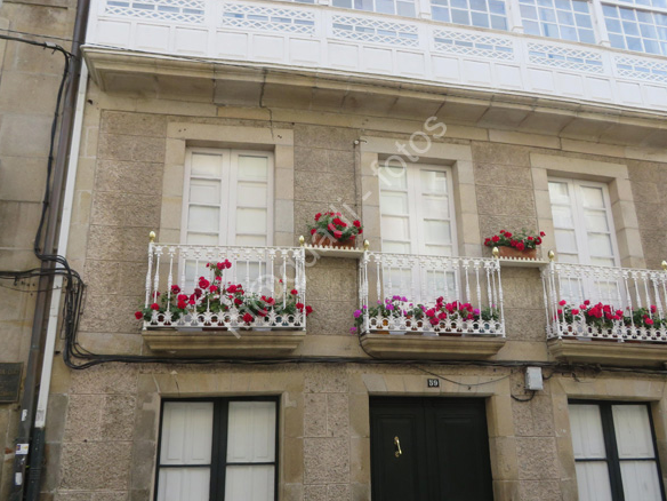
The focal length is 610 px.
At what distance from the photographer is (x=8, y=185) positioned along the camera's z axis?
7.18 metres

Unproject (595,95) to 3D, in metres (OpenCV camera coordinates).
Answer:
(3.78, -2.23, 8.68)

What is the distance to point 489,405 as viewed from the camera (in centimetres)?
755

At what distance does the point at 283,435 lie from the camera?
6885 millimetres

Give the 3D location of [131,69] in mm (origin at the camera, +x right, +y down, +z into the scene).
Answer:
(-2487, -2234, 7447)

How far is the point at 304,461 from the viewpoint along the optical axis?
22.4ft

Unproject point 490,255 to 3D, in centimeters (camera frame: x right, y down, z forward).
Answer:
(209, 7, 807)

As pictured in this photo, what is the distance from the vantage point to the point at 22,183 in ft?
23.7

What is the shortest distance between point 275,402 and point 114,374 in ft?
6.05

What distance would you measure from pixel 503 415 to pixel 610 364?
5.44 feet

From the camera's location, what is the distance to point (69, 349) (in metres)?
6.68

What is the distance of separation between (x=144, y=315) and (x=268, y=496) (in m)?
2.47

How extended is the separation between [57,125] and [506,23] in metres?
6.36

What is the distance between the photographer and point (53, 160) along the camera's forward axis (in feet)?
23.9

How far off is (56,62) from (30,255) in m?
2.57

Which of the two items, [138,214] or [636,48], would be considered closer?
[138,214]

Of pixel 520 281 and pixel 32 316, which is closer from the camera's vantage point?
pixel 32 316

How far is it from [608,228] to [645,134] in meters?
1.53

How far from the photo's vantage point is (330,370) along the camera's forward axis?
23.6 ft

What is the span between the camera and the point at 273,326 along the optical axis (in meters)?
6.79

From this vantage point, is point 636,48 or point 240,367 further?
point 636,48
